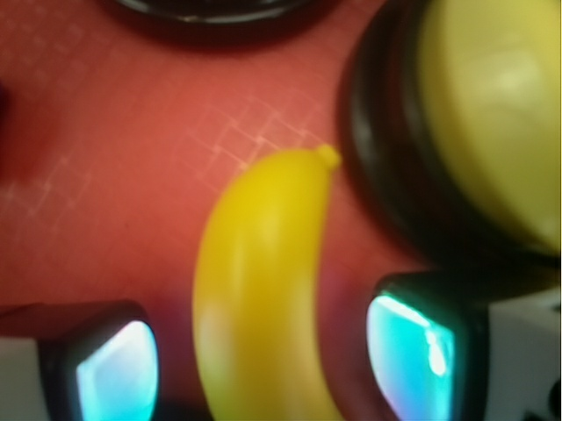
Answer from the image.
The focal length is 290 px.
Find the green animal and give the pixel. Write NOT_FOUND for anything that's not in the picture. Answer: NOT_FOUND
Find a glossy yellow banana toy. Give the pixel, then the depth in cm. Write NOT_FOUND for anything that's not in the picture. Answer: <263, 297>, 5.3 cm
